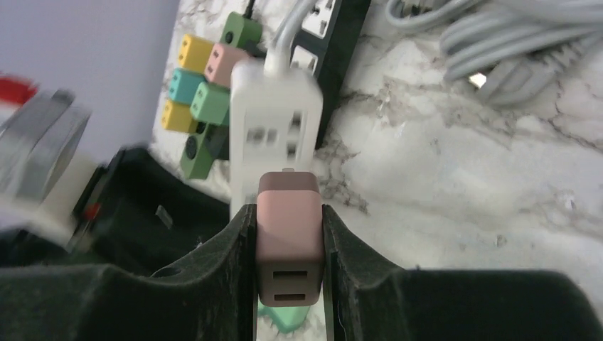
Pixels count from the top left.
Q: Which has the larger distance to the camera, the spot at pixel (359, 199) or the spot at pixel (265, 160)? Use a full sentence.
A: As for the spot at pixel (359, 199) and the spot at pixel (265, 160), the farther away is the spot at pixel (359, 199).
Q: The spot at pixel (463, 67) and the spot at pixel (535, 191): distance? (in inches) Use a full sentence.
A: A straight line from the spot at pixel (463, 67) to the spot at pixel (535, 191) would be 3.6 inches long.
Q: Find the distance between the spot at pixel (532, 202) and the camera. (in inches) Use a full sentence.
A: Seen from the camera, the spot at pixel (532, 202) lies at a depth of 7.6 inches.
Q: Estimate the distance that separates the spot at pixel (341, 67) and the spot at pixel (265, 160). (in inches) Use a full sentence.
A: A string stretched from the spot at pixel (341, 67) to the spot at pixel (265, 160) would measure 5.4 inches.
Q: How far away from the viewer does the spot at pixel (535, 191) sit? (in inches) Use a full sentence.
A: The camera sees the spot at pixel (535, 191) at a depth of 7.6 inches.
Q: Along the viewing direction, how far away is the spot at pixel (341, 67)? (in inches) Use a full sentence.
A: The distance from the camera to the spot at pixel (341, 67) is 11.1 inches.
Q: The spot at pixel (463, 67) — depth? (in inches) Use a full sentence.
A: In this image, the depth of the spot at pixel (463, 67) is roughly 8.1 inches.
